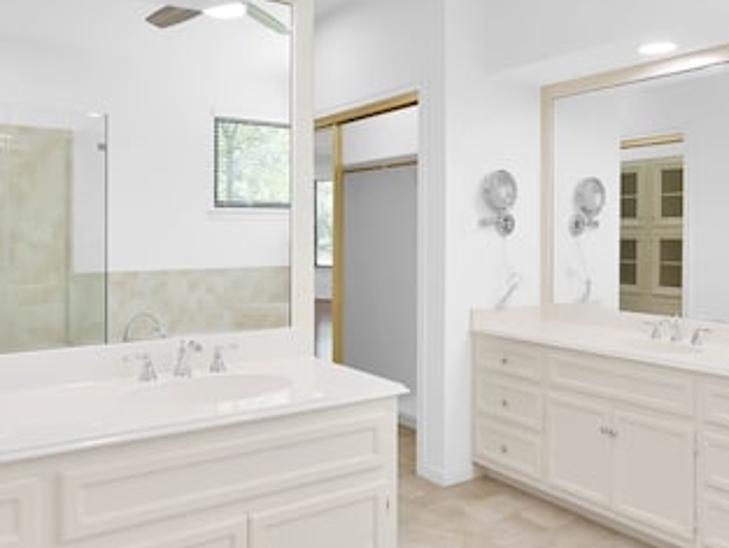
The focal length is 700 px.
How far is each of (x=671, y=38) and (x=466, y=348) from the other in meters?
1.82

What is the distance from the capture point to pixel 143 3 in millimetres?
2274

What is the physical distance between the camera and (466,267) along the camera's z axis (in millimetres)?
3712

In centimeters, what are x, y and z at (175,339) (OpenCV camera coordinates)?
(-61, 21, 233)

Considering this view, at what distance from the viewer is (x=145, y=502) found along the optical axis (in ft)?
5.38

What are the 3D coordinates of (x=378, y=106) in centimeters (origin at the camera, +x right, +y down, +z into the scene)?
(9, -104, 425)

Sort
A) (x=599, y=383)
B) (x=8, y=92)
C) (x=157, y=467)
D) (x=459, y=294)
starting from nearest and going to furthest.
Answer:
(x=157, y=467), (x=8, y=92), (x=599, y=383), (x=459, y=294)

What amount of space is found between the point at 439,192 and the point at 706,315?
143 centimetres

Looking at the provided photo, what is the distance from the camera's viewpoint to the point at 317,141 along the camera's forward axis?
5076 mm

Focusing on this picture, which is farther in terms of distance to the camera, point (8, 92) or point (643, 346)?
point (643, 346)

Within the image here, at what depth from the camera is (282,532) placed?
1824 mm

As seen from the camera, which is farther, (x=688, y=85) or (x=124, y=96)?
(x=688, y=85)

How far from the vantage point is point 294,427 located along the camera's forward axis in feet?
6.03

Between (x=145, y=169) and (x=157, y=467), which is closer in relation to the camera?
(x=157, y=467)

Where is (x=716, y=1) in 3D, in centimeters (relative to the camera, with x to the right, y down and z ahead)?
(133, -103, 254)

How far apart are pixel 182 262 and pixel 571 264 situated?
230cm

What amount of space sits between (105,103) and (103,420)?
1090 mm

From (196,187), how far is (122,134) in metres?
0.30

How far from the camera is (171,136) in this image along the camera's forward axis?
7.87 ft

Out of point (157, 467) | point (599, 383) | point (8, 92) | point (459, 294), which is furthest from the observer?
point (459, 294)

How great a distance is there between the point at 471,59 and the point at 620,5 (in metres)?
0.91

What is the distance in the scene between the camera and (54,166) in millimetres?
2164

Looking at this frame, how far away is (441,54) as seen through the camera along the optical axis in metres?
3.61
